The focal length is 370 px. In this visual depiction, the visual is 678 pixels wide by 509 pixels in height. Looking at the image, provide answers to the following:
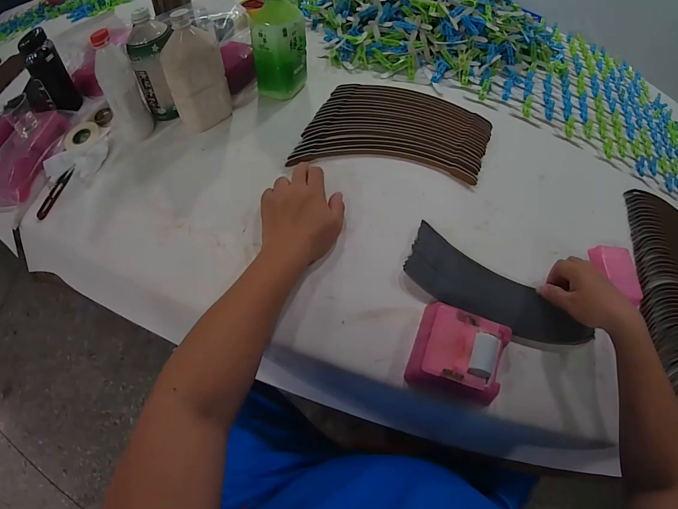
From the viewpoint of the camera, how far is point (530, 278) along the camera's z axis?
0.464 m

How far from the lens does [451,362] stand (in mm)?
389

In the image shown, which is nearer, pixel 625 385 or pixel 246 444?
pixel 625 385

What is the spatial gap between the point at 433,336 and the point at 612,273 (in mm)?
324

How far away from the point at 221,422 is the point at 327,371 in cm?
15.7

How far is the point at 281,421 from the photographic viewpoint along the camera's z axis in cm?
49.9

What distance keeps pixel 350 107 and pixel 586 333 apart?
0.522m

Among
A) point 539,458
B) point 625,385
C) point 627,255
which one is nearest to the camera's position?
point 625,385

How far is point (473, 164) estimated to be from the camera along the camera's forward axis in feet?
1.822

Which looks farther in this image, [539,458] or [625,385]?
[539,458]

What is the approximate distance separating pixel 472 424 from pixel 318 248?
29.5 centimetres

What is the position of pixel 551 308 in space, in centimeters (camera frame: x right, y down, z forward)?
(29.3, 7.0, 44.3)

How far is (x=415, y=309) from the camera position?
17.79 inches

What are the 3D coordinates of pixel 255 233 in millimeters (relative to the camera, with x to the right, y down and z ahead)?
(-113, -28, 491)

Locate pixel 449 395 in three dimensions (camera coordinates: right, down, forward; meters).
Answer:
(0.131, 0.164, 0.397)

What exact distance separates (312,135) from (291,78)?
0.401 ft

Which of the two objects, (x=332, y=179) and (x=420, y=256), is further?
(x=332, y=179)

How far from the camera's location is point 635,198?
55.5 cm

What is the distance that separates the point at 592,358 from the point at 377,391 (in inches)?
12.40

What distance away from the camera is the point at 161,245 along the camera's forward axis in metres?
0.476

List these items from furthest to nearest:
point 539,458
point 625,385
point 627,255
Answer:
1. point 627,255
2. point 539,458
3. point 625,385

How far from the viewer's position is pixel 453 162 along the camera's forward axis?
554mm

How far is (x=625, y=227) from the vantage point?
0.526m
